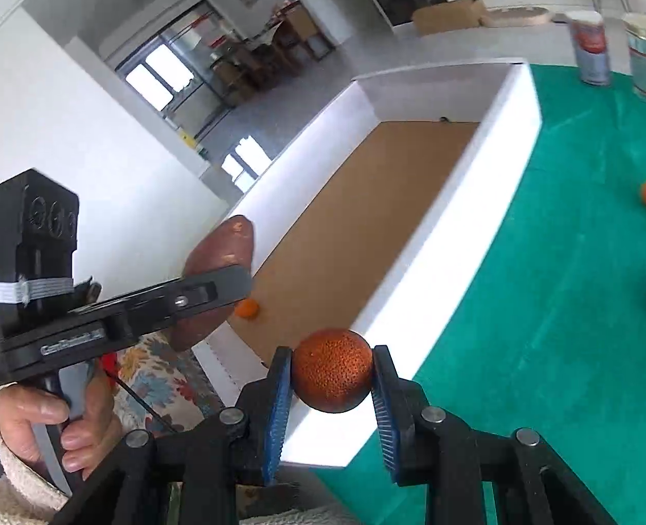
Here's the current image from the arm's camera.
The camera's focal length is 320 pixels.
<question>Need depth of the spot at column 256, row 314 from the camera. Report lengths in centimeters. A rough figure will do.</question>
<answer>Looking through the camera, the spot at column 256, row 314 is about 41 centimeters away.</answer>
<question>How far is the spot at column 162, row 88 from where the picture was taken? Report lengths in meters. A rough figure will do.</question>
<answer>The spot at column 162, row 88 lies at roughly 3.98 meters from the camera.</answer>
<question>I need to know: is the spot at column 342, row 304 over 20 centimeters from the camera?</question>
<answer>yes</answer>
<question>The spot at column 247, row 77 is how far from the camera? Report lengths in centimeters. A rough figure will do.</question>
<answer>From the lens, the spot at column 247, row 77 is about 431 centimeters away.</answer>
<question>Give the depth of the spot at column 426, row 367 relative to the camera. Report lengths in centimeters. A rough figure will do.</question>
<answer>In camera coordinates, the spot at column 426, row 367 has a depth of 25 centimeters.</answer>
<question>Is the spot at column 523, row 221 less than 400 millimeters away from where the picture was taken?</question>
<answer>yes</answer>
